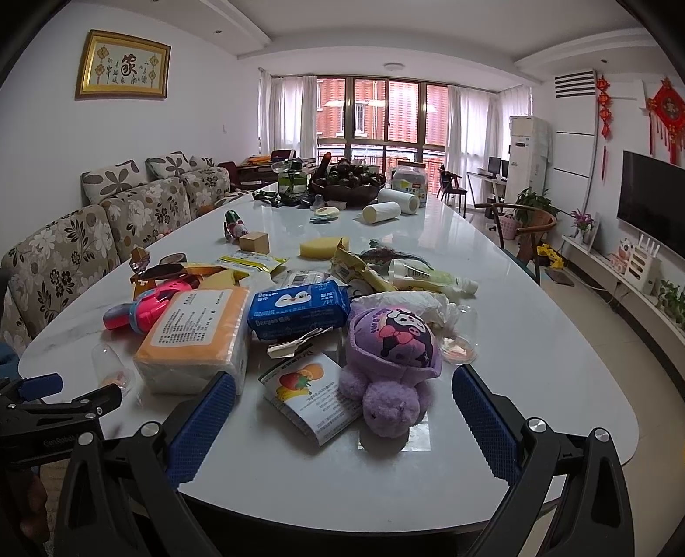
[request] Which is farther out, the spot at pixel (539, 202) or the purple plush toy at (392, 357)?
[reply] the spot at pixel (539, 202)
[request] Give me the depth of the torn fruit-print sachet at (313, 394). Use centimeters.
[reply] 16.9 cm
[request] Estimate how far from the lens the blue wipes pack at (298, 309) is. Use centimeters.
[reply] 21.4 cm
[request] Checking: how far is the spot at pixel (367, 181) from my camera right now in centimeters?
[reply] 73.9 cm
[request] distance camera the spot at pixel (184, 387)
Use centimeters.
[reply] 17.2 cm
[request] From this vantage point, how far off is the spot at pixel (243, 156) in centimeters?
[reply] 314.1 cm
[request] Does the camera see the spot at pixel (131, 244) at a greater distance than the spot at pixel (380, 99)?
[reply] no
